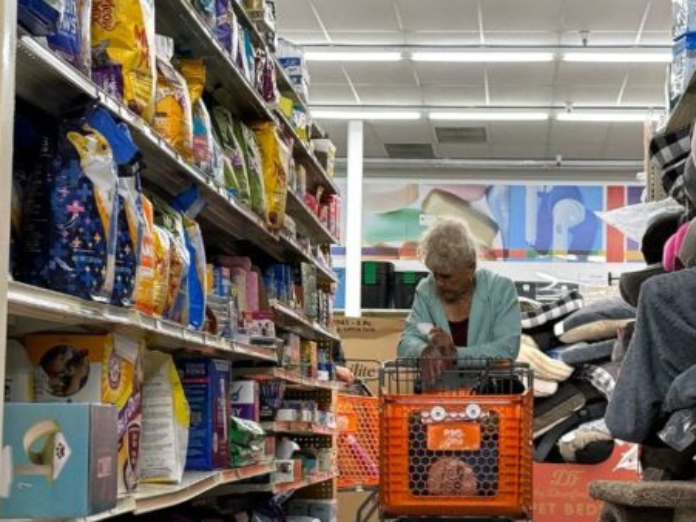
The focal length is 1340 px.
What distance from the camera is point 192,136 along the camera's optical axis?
363 centimetres

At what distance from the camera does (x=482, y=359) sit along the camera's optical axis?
488cm

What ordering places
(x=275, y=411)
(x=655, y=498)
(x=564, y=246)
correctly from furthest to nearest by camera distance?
1. (x=564, y=246)
2. (x=275, y=411)
3. (x=655, y=498)

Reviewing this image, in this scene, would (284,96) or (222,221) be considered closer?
(222,221)

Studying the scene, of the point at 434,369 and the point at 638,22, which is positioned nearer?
the point at 434,369

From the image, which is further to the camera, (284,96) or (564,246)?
(564,246)

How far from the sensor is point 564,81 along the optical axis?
42.6 feet

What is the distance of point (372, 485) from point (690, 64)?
4.28m

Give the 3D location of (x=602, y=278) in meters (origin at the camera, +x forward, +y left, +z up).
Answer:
(16.10, -3.05, -0.21)

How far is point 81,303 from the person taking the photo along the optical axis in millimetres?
2571

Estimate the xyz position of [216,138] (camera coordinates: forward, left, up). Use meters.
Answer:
(4.40, 0.43, 0.40)

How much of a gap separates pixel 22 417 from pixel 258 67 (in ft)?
9.56

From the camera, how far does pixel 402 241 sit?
16530 mm

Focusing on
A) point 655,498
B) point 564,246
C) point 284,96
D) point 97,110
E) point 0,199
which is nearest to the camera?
point 0,199

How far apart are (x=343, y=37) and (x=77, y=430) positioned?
9.54 m

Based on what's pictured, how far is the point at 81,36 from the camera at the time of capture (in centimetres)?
268

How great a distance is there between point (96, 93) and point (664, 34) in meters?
9.42

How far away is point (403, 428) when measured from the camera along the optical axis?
15.4ft

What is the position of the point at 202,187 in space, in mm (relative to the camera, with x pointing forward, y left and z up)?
(3842, 416, 210)

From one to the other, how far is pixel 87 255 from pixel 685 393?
4.81 ft

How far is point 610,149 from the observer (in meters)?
15.9

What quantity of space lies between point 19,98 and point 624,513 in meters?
1.91

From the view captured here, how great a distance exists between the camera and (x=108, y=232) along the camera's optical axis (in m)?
2.66
